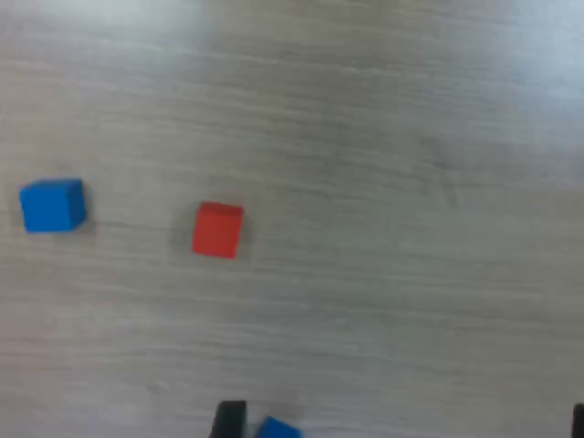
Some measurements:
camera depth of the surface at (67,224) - 31 cm
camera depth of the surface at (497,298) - 36 cm
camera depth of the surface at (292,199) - 34 cm
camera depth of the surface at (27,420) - 37 cm
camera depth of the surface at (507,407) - 38 cm
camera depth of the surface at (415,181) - 34 cm
